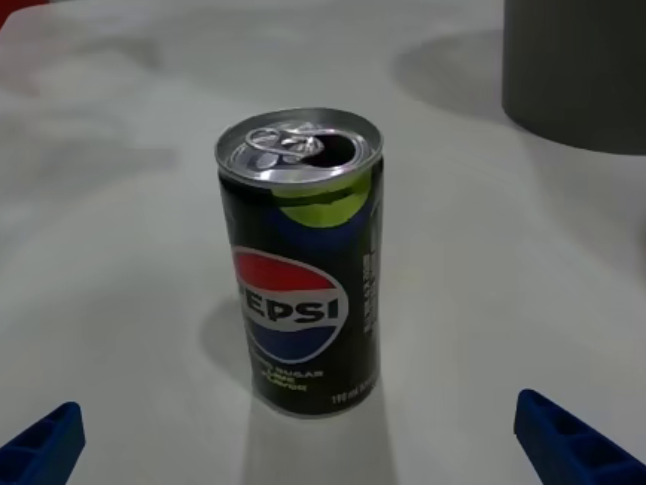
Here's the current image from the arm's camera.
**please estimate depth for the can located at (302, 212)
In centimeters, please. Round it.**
About 16 centimeters.

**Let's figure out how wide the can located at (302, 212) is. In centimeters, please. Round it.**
About 5 centimeters.

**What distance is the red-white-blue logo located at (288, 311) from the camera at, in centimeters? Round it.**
About 19 centimeters.

